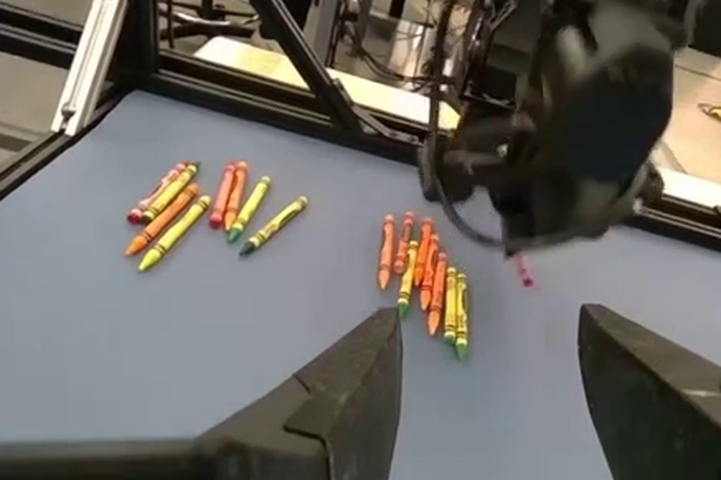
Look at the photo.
- lateral move to align with the yellow-green crayon at (179, 230): Left 20.1 centimetres
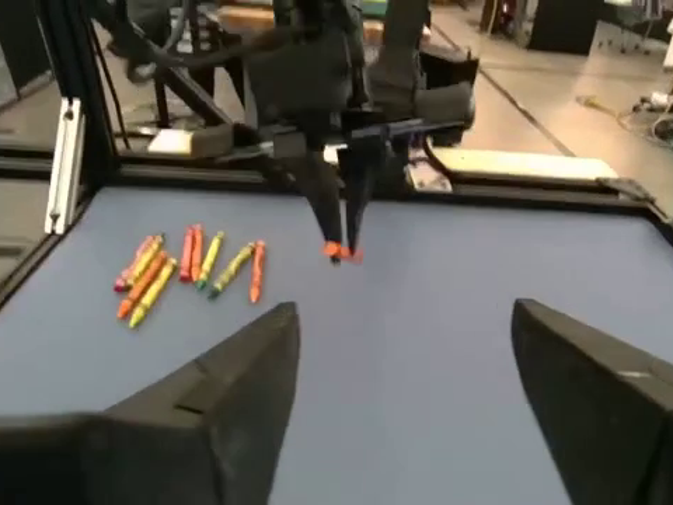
- lateral move to align with the orange crayon at (149, 274): Left 21.1 centimetres
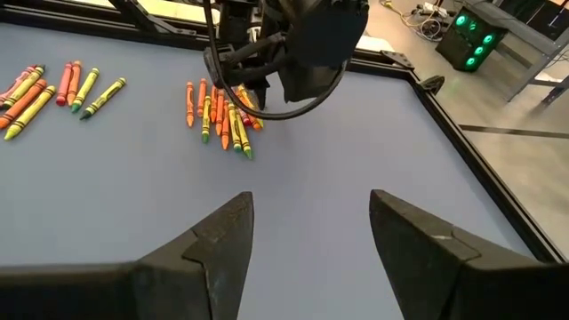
- lateral move to align with the yellow-green crayon at (119, 84): Left 23.1 centimetres
